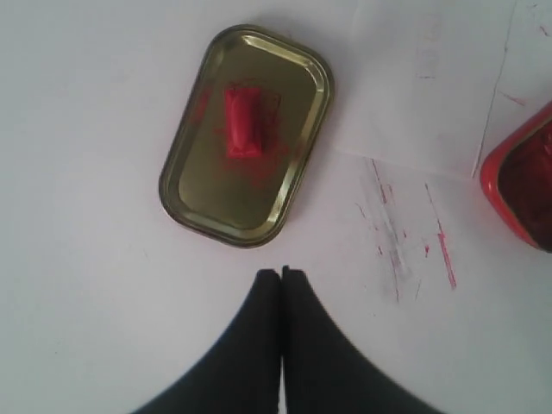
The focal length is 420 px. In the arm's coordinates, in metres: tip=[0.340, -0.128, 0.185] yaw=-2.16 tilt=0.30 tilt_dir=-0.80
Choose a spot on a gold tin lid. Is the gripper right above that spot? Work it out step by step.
Gold tin lid: pixel (233, 200)
Where the gripper would land: (260, 219)
Offset right in the picture ≈ -0.018 m
Offset up in the picture ≈ 0.013 m
Picture right, in the arm's axes = (cos(yaw), sin(yaw)) = (cos(-2.16), sin(-2.16)) = (-0.556, -0.831)
Picture up, in the arm's axes = (-sin(yaw), cos(yaw)) = (0.831, -0.556)
Move = offset right × picture right + offset up × picture up = -0.018 × (-0.556, -0.831) + 0.013 × (0.831, -0.556) = (0.021, 0.008) m
New position = tip + move = (0.340, -0.128) + (0.021, 0.008) = (0.361, -0.120) m
Length of the move = √(0.021² + 0.008²) = 0.022 m
Lined up (within 0.02 m)? 0.022 ≥ 0.02, so no
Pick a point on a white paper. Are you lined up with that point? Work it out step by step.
White paper: pixel (426, 62)
Where the gripper would land: (260, 219)
Offset right in the picture ≈ 0.109 m
Offset up in the picture ≈ 0.104 m
Picture right, in the arm's axes = (cos(yaw), sin(yaw)) = (cos(-2.16), sin(-2.16)) = (-0.556, -0.831)
Picture up, in the arm's axes = (-sin(yaw), cos(yaw)) = (0.831, -0.556)
Move = offset right × picture right + offset up × picture up = 0.109 × (-0.556, -0.831) + 0.104 × (0.831, -0.556) = (0.026, -0.148) m
New position = tip + move = (0.340, -0.128) + (0.026, -0.148) = (0.366, -0.276) m
Length of the move = √(0.026² + (-0.148)²) = 0.150 m
Lined up (within 0.02 m)? 0.150 ≥ 0.02, so no
